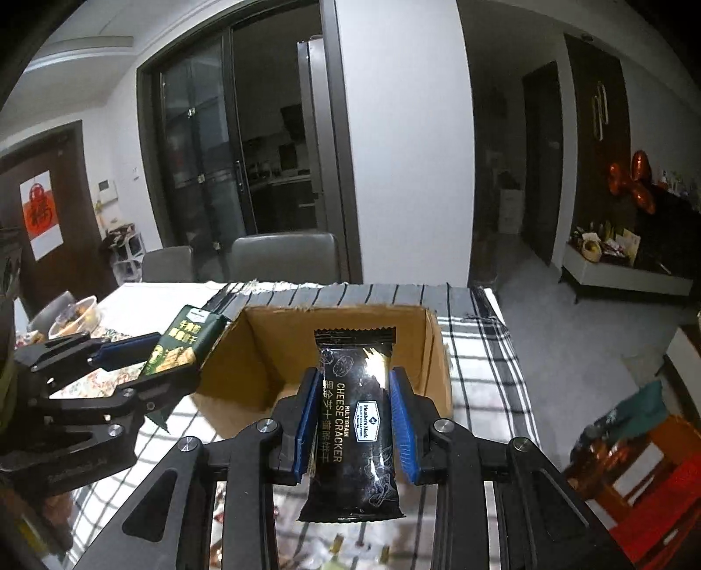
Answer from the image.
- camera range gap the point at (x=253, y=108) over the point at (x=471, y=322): 93.8 inches.
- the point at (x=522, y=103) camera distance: 83.7 inches.
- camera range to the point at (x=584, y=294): 67.0 inches.
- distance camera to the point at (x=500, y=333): 18.0 inches.
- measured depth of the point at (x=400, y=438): 3.3 inches.
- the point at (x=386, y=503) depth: 3.2 inches.
